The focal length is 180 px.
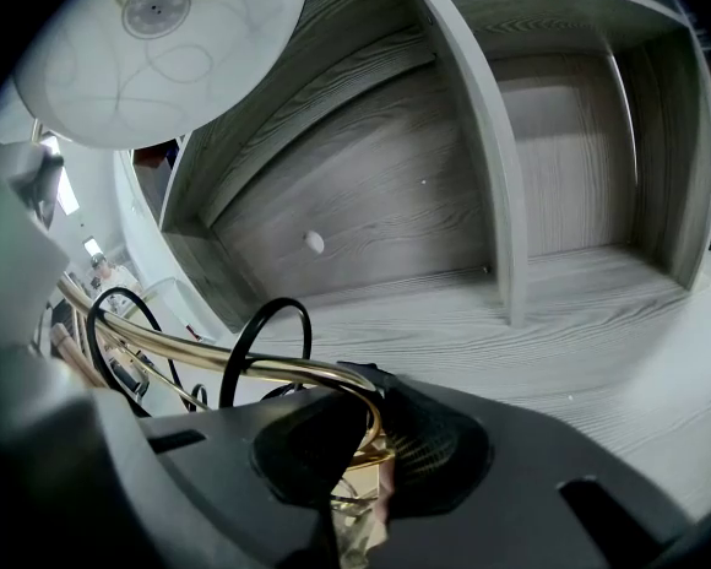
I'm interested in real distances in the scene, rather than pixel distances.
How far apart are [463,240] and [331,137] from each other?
0.231 m

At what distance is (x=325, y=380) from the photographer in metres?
0.092

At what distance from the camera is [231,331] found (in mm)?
442

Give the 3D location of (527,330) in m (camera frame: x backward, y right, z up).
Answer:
(-0.121, 0.151, -0.041)

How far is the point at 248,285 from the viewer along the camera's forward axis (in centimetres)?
50.4

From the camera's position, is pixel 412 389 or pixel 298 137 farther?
pixel 298 137

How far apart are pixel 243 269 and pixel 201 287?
122 mm

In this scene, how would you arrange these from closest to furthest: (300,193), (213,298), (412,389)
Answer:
(412,389) < (300,193) < (213,298)

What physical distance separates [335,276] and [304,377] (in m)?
0.278

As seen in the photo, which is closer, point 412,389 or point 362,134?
point 412,389

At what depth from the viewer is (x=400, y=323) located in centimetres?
21.4

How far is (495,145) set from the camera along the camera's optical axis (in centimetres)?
7.6

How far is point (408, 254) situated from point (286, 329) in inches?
10.00

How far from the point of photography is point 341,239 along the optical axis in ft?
1.024

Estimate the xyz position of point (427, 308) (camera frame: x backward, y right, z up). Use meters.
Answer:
(-0.213, 0.087, -0.029)

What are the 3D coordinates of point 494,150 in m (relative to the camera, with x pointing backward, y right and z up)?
(-0.081, 0.083, 0.084)

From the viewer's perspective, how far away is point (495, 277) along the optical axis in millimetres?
191

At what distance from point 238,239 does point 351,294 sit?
0.322 metres

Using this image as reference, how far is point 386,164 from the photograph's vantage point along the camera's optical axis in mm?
214

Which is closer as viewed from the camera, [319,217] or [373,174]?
[373,174]

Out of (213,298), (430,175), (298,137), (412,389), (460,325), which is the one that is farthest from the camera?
(213,298)

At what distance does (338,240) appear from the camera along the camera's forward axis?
1.033 ft

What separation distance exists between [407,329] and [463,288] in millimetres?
90
